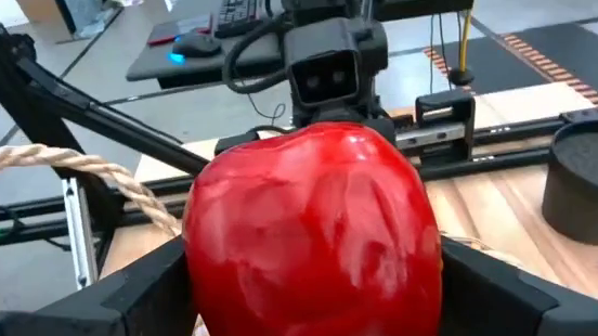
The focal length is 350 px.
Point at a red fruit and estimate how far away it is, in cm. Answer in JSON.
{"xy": [313, 235], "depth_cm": 7.3}
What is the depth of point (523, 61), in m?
2.138
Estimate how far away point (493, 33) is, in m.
2.472
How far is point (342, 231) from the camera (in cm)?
7.4
